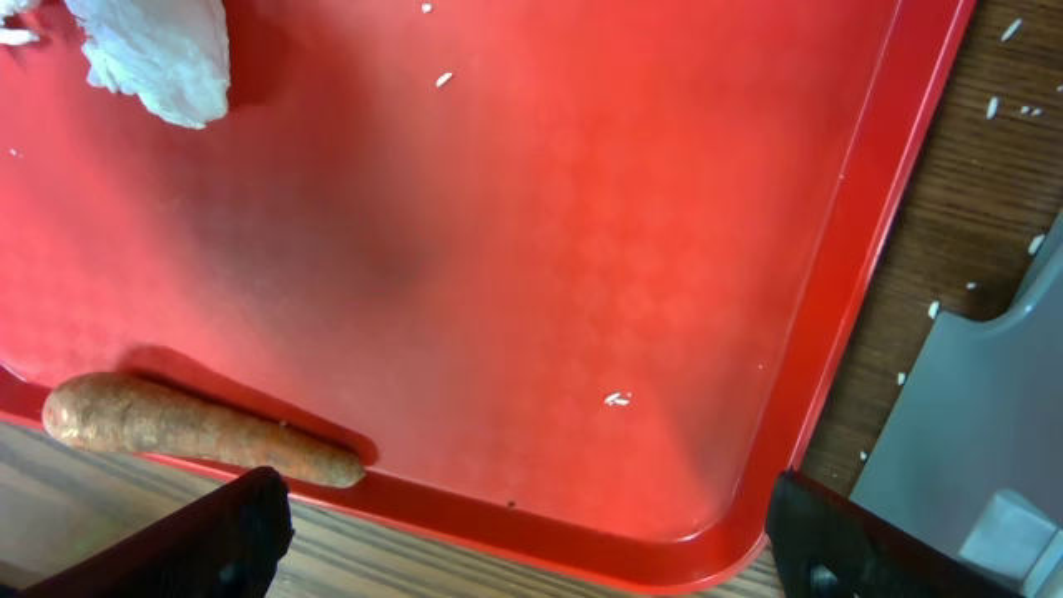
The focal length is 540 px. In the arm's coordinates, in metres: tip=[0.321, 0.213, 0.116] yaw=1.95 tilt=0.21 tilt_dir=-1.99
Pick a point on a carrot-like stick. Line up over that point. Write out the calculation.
Carrot-like stick: pixel (112, 412)
Where the gripper would land: (574, 302)
Offset right in the image ≈ -0.200 m
Offset up in the image ≈ -0.054 m
Image right, in the arm's axes = (cos(yaw), sin(yaw)) = (cos(1.95), sin(1.95)) = (-0.370, 0.929)
Image up, in the arm's axes = (-sin(yaw), cos(yaw)) = (-0.929, -0.370)
Move = offset right × image right + offset up × image up = -0.200 × (-0.370, 0.929) + (-0.054) × (-0.929, -0.370) = (0.124, -0.166) m
Target = tip + move = (0.321, 0.213) + (0.124, -0.166) = (0.445, 0.047) m
Distance to move = √(0.124² + (-0.166)²) = 0.207 m
Lined up to begin with (within 0.02 m)? 0.207 ≥ 0.02, so no
